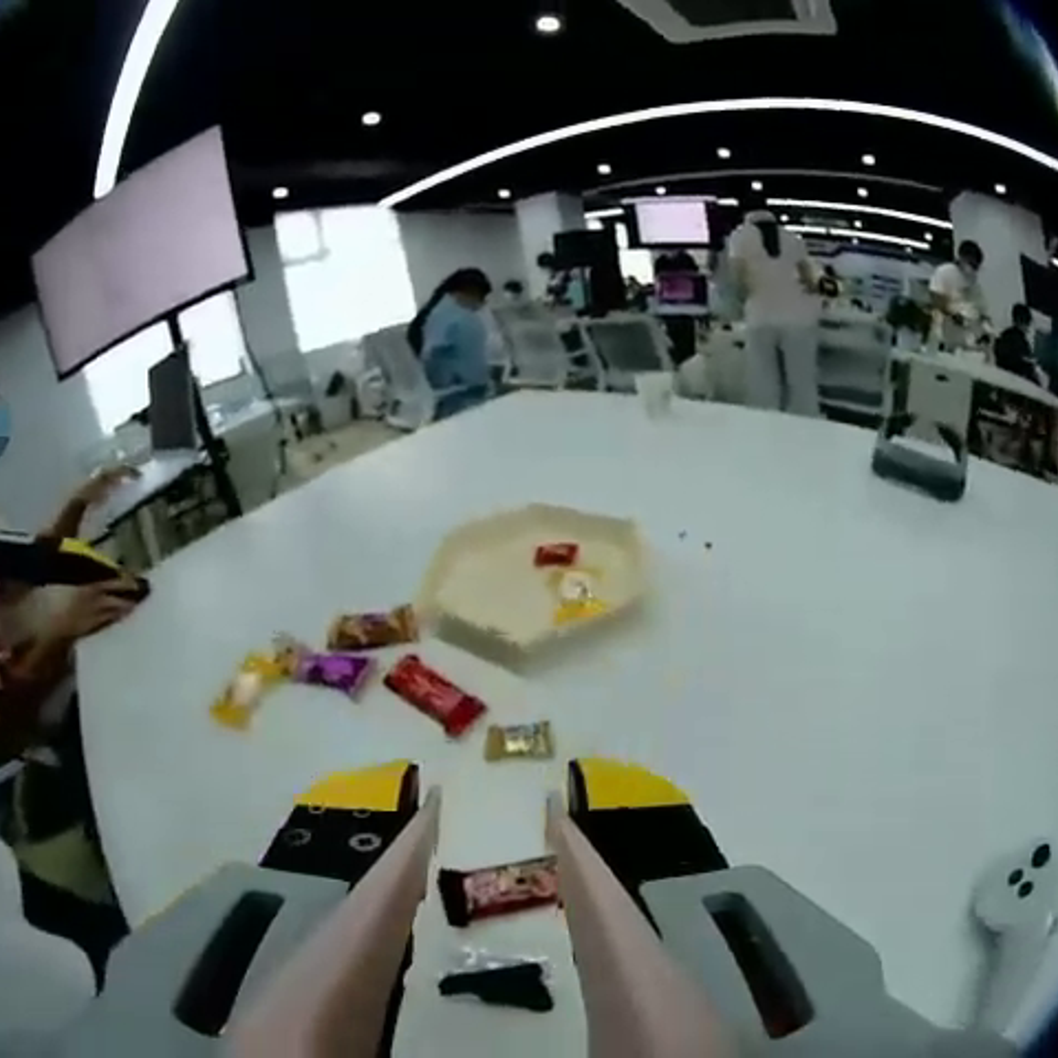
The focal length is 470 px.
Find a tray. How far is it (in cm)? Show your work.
Pixel: (490, 605)
Edges: (431, 627), (633, 523)
Size in the image = √((633 - 431)² + (627 - 523)²) = 227 px
Real size ≈ 22.0 cm
Distance = focal length × real size / size in the image = 470 × 22.0 / 227 = 45.6 cm
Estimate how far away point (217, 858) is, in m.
0.22
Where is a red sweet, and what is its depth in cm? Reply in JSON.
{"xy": [430, 693], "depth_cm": 32.2}
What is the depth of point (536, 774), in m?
0.26
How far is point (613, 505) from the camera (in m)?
0.56
